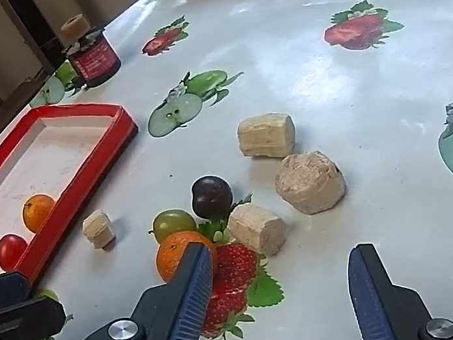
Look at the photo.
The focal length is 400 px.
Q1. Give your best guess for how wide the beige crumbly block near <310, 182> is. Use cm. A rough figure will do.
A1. 4

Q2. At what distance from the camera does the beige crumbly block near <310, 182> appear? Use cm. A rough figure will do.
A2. 22

